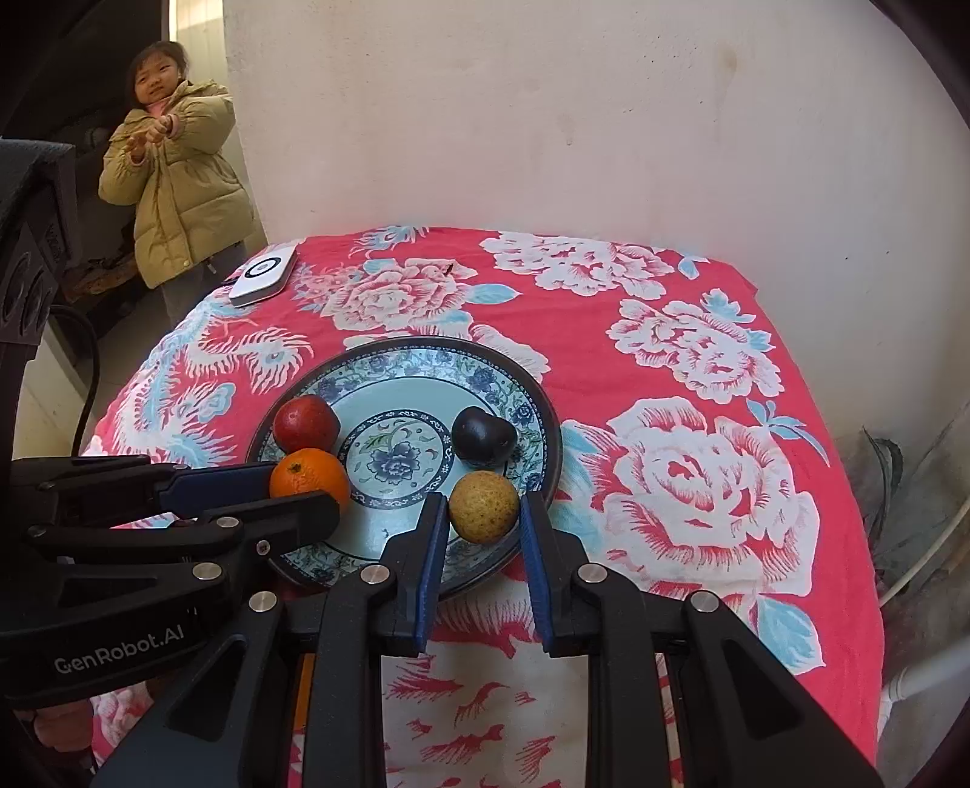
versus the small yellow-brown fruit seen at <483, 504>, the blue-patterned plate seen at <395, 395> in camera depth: farther
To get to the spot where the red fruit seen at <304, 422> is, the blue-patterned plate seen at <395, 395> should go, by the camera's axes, 1.2 in to the left, 0.5 in down and 1.7 in back.
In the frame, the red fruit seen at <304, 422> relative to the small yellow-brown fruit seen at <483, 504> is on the left.
